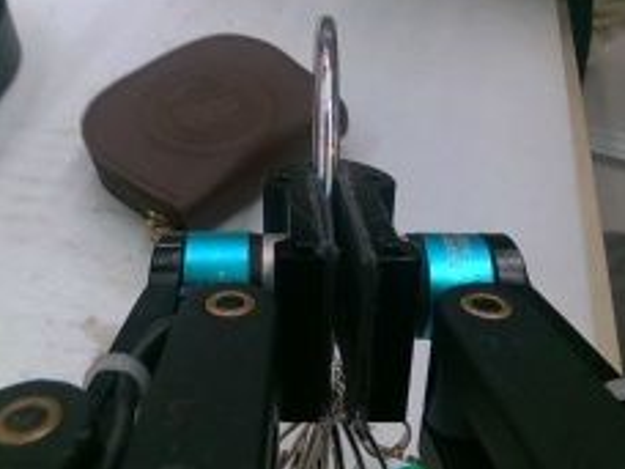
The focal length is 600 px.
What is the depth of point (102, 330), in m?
0.221
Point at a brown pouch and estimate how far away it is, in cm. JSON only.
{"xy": [195, 124], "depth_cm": 25.7}
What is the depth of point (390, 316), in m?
0.083
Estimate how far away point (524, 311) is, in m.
0.073
